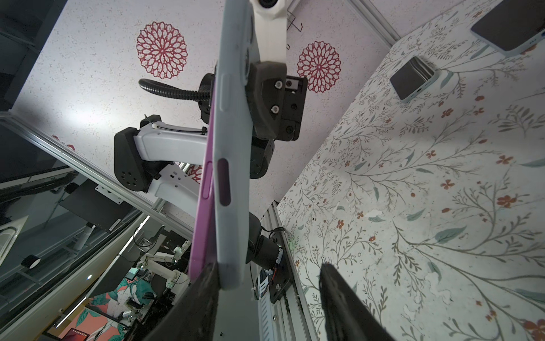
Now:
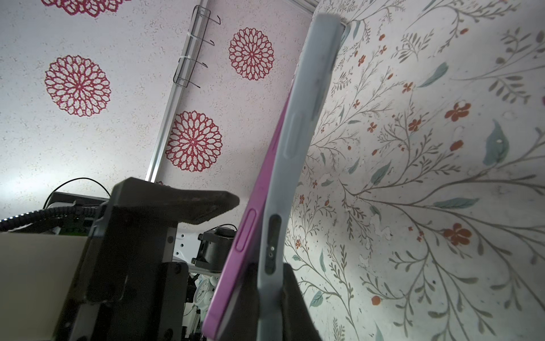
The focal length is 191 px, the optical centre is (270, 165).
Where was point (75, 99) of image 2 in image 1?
[155, 60]
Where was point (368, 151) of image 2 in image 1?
[437, 206]
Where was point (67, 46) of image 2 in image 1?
[164, 13]
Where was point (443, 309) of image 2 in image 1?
out of view
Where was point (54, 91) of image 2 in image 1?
[142, 49]
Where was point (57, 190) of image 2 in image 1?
[116, 133]
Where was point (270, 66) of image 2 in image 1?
[333, 84]
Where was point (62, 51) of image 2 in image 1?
[159, 17]
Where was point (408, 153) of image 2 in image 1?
[492, 226]
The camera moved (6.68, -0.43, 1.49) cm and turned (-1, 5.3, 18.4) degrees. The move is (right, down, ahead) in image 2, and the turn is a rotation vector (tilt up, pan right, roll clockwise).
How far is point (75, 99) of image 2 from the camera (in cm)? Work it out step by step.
Same point in image 1: (155, 60)
Lens distortion: small, but non-square pixels can throw off triangulation
Depth by eye ≈ 60.0 cm
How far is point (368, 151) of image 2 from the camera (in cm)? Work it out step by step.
Same point in image 1: (437, 206)
Lens distortion: small
Without the rotation = (437, 206) rotated by (1, -5.3, -18.4) degrees = (412, 152)
Parallax in x = 412 − 368 = 44 px
Pixels from centre = 412 − 270 = 142 px
Depth = (focal length × move right − pixels from centre × move ahead) / parallax = (191 × 6.68 − 142 × 1.49) / 44 = (1275.88 − 211.58) / 44 = 1064.3 / 44 = 24.2 cm
